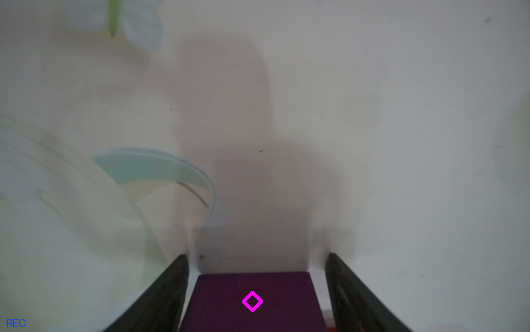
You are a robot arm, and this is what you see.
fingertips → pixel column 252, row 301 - 1.6 centimetres
